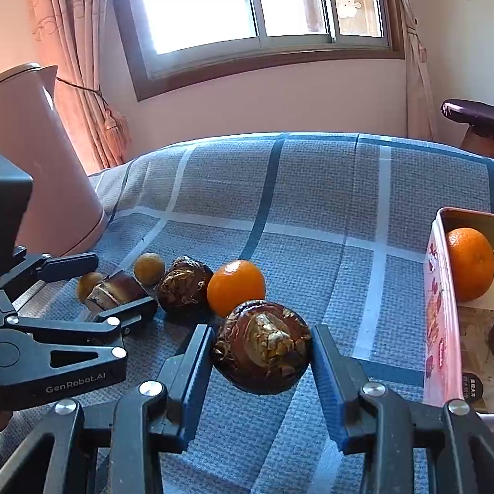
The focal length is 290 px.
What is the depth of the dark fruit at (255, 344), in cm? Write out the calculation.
True size ≈ 3.7 cm
Edges: (220, 327), (305, 369)
Apparent size = √((305 − 220)² + (369 − 327)²) = 95 px
Depth = focal length × true size ÷ apparent size = 290 × 3.7 ÷ 95 = 11.3 cm
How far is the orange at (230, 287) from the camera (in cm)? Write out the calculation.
True size ≈ 3.8 cm
Edges: (207, 299), (261, 273)
Apparent size = √((261 − 207)² + (299 − 273)²) = 60 px
Depth = focal length × true size ÷ apparent size = 290 × 3.8 ÷ 60 = 18.4 cm
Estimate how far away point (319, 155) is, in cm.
25.5
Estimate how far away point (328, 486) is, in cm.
10.0
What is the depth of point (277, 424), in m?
0.131
